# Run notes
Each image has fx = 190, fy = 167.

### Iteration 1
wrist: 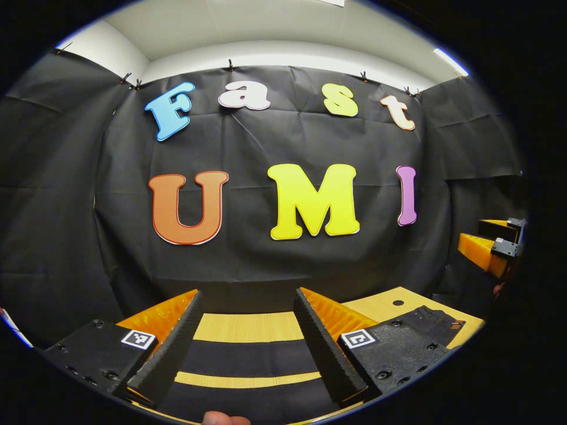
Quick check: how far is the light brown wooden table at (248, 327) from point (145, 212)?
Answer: 61.3 centimeters.
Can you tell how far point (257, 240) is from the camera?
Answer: 64.3 centimeters.

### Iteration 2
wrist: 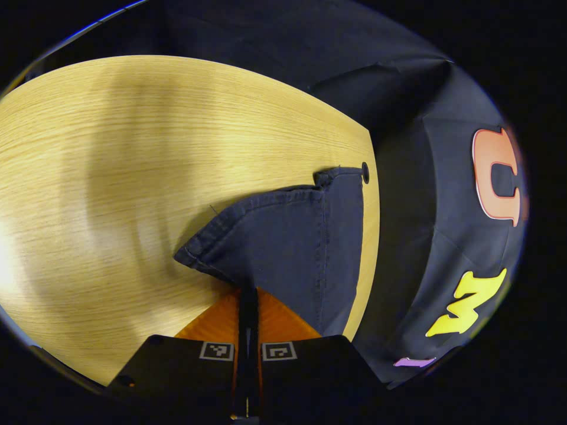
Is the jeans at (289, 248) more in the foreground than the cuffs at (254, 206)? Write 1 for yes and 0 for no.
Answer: 0

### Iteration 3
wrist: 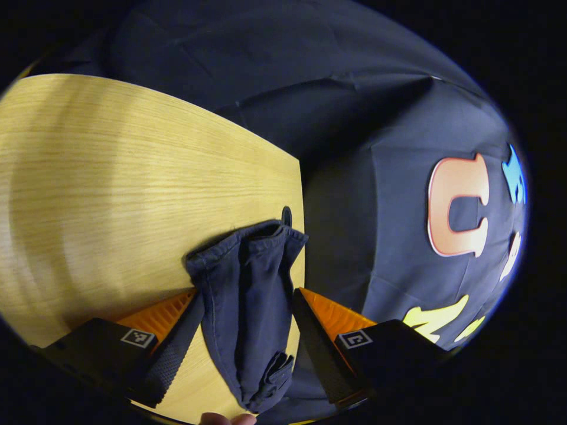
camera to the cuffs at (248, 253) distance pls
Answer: 19.5 centimeters.
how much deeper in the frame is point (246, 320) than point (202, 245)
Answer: 2.5 centimeters.
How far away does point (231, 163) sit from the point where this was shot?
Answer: 21.3 centimeters.

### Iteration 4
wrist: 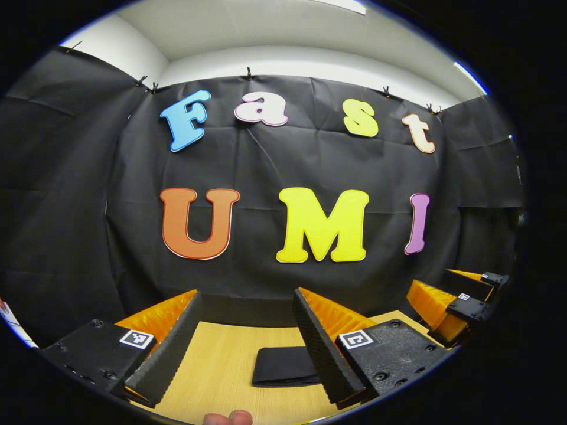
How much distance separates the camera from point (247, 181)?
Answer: 54.3 centimeters.
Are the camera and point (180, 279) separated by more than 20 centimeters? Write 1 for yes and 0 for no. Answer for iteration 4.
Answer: 1
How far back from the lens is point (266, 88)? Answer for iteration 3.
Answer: 40.1 centimeters.
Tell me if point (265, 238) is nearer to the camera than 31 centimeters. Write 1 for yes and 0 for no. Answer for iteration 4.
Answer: 0
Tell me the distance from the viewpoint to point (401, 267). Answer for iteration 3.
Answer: 39.9 centimeters.
